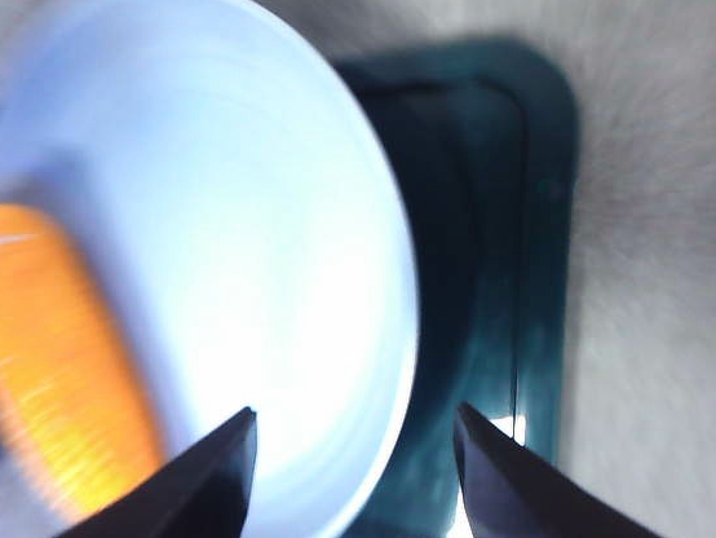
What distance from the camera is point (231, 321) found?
207 millimetres

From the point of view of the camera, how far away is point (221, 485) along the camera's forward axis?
9.6 cm

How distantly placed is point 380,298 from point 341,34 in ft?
0.269

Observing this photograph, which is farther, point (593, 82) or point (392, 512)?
point (392, 512)

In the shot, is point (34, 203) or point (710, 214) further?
point (34, 203)

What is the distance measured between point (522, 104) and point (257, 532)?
16.1cm

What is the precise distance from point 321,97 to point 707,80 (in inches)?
3.81

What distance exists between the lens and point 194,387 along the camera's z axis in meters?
0.218

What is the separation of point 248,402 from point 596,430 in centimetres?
11.5

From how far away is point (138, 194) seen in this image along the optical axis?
0.218 metres

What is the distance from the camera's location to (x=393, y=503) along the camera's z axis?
18.7cm

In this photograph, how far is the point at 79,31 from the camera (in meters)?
0.196

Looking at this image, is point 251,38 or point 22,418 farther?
point 22,418

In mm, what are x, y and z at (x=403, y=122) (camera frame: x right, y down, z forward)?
(13, -43, 173)

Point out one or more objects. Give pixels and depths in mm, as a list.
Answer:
- bumpy orange-yellow corn [40,351]: 200 mm
- light-blue plate [253,233]: 198 mm

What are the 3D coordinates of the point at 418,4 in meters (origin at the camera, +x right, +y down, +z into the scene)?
(0.017, -0.076, 0.170)

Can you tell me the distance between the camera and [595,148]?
154 millimetres

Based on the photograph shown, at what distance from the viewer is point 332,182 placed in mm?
178
